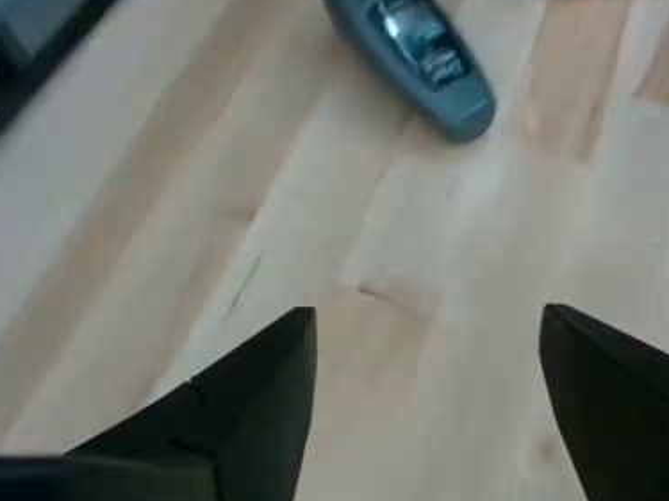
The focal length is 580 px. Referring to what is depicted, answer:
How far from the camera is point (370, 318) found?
0.231 metres

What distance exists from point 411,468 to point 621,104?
0.643 ft

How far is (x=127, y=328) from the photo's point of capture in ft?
0.790

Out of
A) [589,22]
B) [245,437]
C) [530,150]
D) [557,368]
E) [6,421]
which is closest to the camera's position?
[245,437]

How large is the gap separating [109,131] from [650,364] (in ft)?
0.904

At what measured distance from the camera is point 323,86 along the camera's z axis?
0.293 m

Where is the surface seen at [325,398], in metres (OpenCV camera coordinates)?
(-0.003, 0.055, 0.218)

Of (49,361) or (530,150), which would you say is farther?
(530,150)

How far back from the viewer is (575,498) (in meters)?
0.191

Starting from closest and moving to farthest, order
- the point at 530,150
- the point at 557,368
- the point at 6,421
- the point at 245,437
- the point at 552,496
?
1. the point at 245,437
2. the point at 557,368
3. the point at 552,496
4. the point at 6,421
5. the point at 530,150

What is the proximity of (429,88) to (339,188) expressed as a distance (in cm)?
5.9

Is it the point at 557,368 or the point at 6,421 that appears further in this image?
the point at 6,421

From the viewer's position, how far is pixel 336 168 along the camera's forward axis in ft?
0.879

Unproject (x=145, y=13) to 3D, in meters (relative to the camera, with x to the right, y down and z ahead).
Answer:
(-0.106, -0.134, 0.333)

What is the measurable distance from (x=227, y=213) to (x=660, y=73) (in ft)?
0.728

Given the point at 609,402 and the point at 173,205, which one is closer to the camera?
the point at 609,402

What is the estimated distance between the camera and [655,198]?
24.2 cm

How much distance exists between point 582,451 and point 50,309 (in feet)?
0.731

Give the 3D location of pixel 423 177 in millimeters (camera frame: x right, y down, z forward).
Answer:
(41, -33, 260)

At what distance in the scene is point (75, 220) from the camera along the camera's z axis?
0.269 meters

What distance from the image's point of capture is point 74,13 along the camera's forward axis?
338 mm

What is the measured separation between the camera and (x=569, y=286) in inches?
8.95

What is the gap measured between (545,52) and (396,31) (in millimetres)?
89
